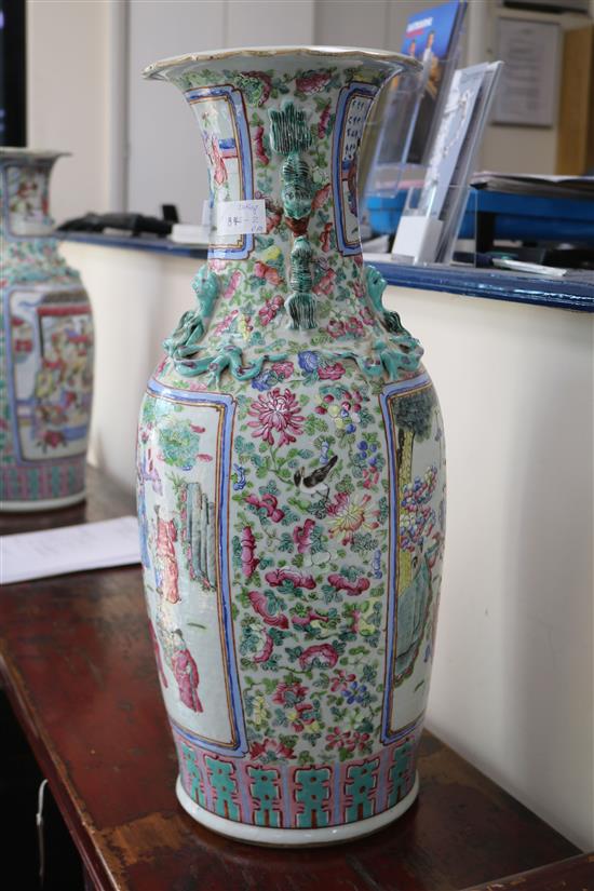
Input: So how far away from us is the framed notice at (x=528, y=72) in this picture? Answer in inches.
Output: Its depth is about 192.4in.
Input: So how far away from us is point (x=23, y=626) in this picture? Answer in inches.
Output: Its depth is about 104.5in.
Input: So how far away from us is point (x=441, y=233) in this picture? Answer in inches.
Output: Its depth is about 97.6in.
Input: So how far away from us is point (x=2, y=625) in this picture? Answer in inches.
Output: Its depth is about 104.6in.
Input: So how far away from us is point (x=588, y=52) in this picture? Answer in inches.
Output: Its depth is about 193.0in.
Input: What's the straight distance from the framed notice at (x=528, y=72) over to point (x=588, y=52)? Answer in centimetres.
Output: Just about 18.6cm.
